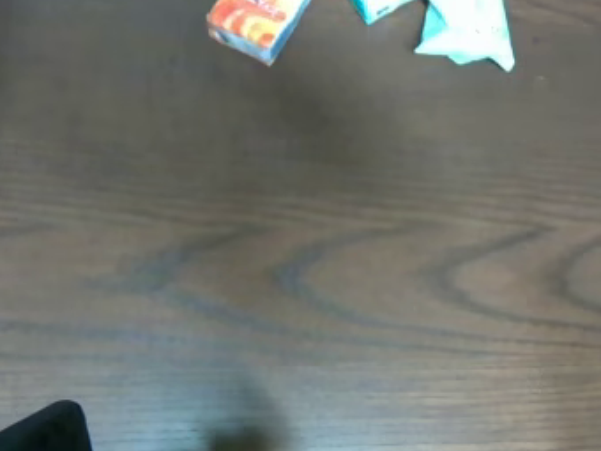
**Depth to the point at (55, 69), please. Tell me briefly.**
The camera sees the point at (55, 69) at a depth of 43.0 cm.

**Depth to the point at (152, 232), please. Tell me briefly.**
The camera sees the point at (152, 232) at a depth of 41.0 cm.

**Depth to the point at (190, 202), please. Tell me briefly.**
The camera sees the point at (190, 202) at a depth of 41.6 cm.

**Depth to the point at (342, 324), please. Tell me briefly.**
The camera sees the point at (342, 324) at a depth of 40.6 cm.

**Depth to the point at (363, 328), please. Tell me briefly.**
The camera sees the point at (363, 328) at a depth of 40.6 cm.

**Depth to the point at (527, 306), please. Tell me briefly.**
The camera sees the point at (527, 306) at a depth of 41.9 cm.

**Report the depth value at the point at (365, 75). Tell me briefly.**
The point at (365, 75) is at a depth of 45.0 cm.

